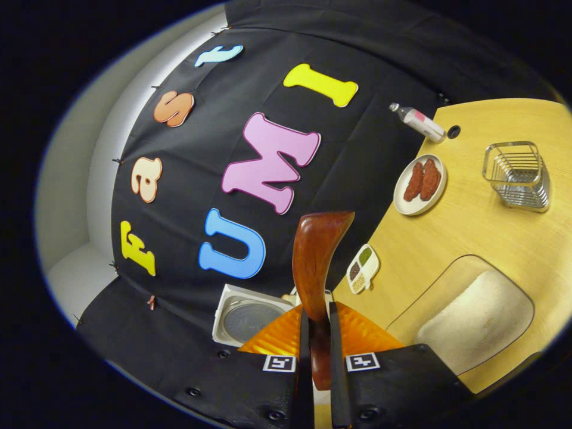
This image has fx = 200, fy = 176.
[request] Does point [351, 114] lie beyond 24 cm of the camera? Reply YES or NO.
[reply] YES
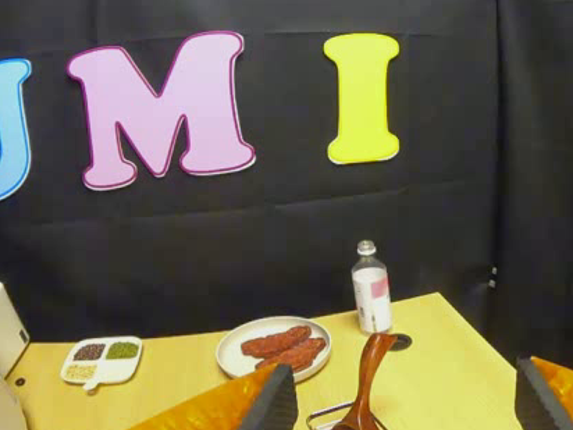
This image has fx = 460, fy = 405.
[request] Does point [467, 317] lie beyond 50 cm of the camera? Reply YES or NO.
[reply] YES
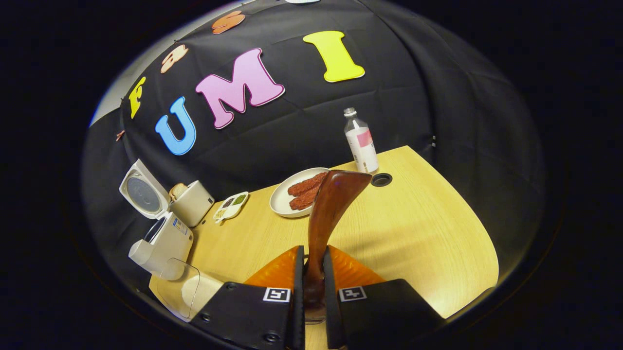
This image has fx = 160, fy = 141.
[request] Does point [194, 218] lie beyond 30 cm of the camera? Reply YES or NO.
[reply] YES
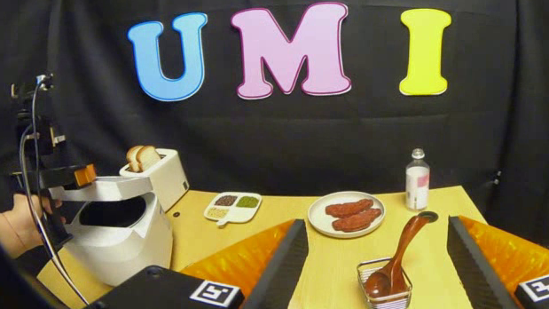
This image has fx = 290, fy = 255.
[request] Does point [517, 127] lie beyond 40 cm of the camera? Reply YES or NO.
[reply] YES
